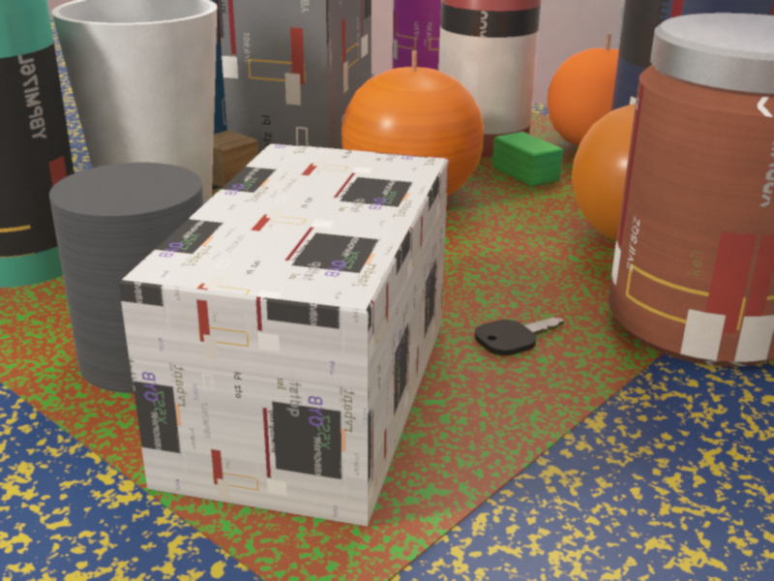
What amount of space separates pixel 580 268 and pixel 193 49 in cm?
20.9

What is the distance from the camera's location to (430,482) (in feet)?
0.979

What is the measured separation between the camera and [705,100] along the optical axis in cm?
32.0

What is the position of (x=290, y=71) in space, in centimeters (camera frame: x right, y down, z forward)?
(-5.6, -12.7, 52.9)

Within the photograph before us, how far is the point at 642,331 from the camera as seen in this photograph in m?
0.369

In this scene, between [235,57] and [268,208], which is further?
[235,57]

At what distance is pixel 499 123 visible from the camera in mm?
573

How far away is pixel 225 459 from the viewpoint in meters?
0.280

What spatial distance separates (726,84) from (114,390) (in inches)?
9.67

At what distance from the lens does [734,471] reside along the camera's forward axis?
30.7 cm

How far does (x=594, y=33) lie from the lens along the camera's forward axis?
3.551 m

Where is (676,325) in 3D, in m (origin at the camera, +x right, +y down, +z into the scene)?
(0.113, 0.014, 0.356)

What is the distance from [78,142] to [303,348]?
406mm

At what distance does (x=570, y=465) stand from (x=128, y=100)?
0.838 feet

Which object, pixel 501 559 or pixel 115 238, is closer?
pixel 501 559

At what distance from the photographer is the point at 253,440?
0.274 metres

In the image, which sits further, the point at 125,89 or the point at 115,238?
the point at 125,89
